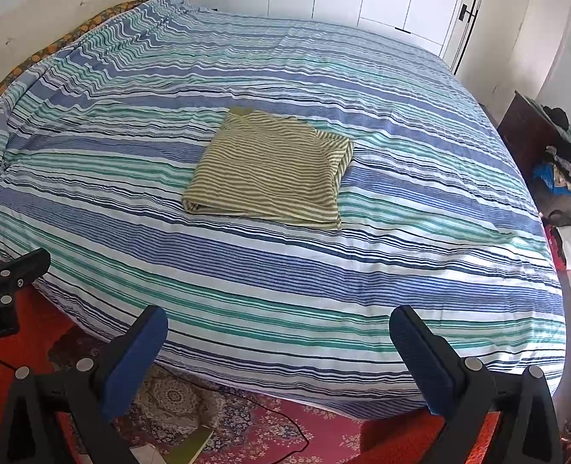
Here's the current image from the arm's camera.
> How far away does the point at (179, 38) sit from the point where this was shot?
87.3cm
> Straight-line distance, the patterned red rug at pixel (273, 429) to the point at (179, 38)?
150.7cm
> Which of the patterned red rug at pixel (273, 429) and the point at (312, 64) is the camera farther from?
the point at (312, 64)
> I'd like the distance from the camera to the point at (196, 204).
36.6cm
> Please determine how far apart the point at (62, 248) and the point at (153, 237) are.
17.3cm
